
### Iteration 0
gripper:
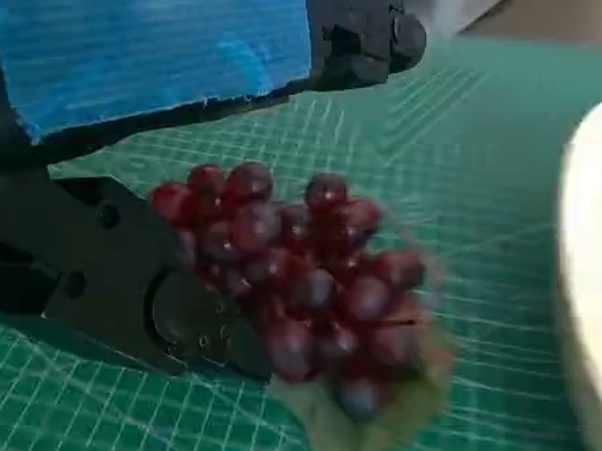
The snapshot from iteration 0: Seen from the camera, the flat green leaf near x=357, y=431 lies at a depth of 18.8 cm.
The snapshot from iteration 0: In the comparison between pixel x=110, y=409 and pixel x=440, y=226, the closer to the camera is pixel x=110, y=409.

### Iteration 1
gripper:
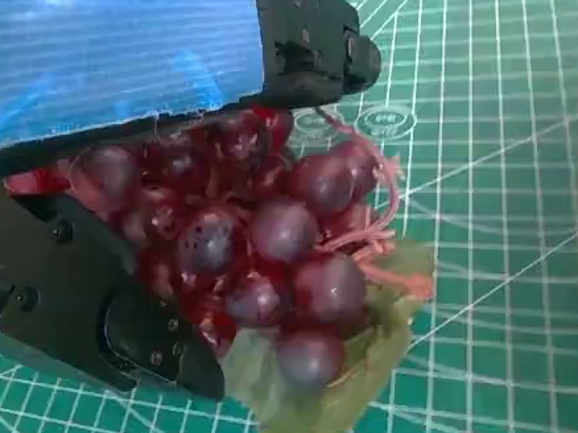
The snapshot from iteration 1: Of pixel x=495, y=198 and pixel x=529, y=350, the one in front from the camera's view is pixel x=529, y=350.
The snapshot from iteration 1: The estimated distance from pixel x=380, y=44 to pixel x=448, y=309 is 12.3 cm.

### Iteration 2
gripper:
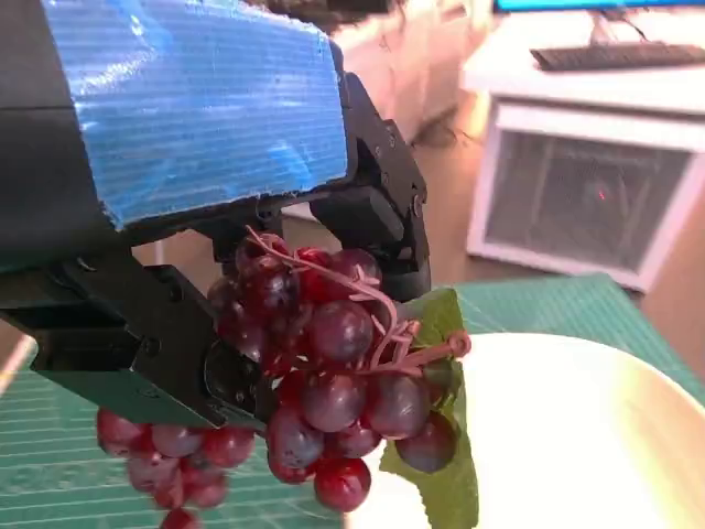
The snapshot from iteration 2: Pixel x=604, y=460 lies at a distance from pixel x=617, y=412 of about 3.6 cm.

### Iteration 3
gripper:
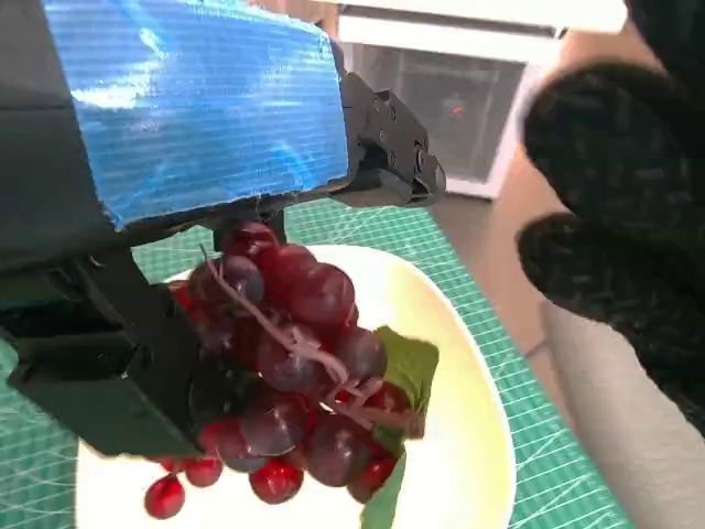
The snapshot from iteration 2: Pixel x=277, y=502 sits 29.2 cm from the camera.
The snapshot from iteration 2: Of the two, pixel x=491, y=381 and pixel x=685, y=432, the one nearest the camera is pixel x=685, y=432.
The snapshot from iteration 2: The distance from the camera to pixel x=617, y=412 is 31.7 cm.
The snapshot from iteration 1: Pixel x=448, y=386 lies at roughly 13.7 cm from the camera.
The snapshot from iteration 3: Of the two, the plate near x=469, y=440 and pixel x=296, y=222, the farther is pixel x=296, y=222.
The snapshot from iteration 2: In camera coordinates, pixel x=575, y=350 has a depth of 32.8 cm.
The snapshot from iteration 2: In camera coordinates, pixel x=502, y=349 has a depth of 33.4 cm.
